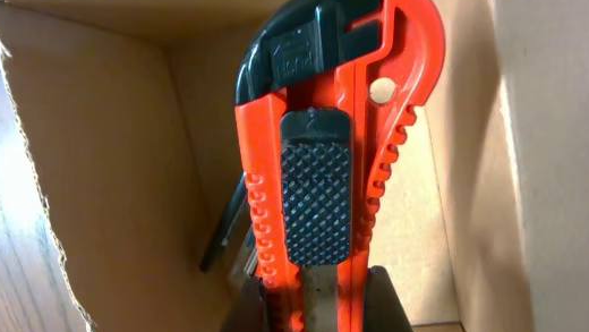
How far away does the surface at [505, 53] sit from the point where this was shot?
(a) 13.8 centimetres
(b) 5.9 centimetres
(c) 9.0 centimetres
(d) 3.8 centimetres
c
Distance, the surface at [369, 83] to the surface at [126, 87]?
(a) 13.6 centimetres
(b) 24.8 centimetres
a
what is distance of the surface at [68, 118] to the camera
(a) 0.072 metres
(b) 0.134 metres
b
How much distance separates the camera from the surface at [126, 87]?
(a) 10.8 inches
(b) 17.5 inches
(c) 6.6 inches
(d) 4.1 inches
c
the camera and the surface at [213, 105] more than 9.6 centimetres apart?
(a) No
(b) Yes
b
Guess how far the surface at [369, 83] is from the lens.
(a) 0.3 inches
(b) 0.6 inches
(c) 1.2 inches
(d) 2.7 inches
d
